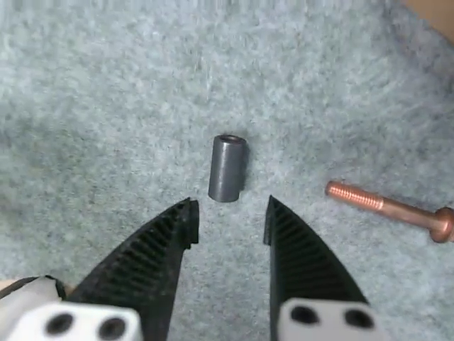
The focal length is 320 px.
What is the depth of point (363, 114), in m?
0.16
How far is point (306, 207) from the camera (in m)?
0.19
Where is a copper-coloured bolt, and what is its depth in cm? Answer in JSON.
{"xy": [390, 209], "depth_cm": 17.3}
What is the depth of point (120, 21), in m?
0.16
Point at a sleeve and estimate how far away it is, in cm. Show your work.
Location: (228, 168)
Endpoints: (225, 202), (232, 135)
Size in the image = √((232 - 225)² + (202 - 135)²) = 67 px
Real size ≈ 3.7 cm
Depth = focal length · real size / size in the image = 320 · 3.7 / 67 = 17.7 cm
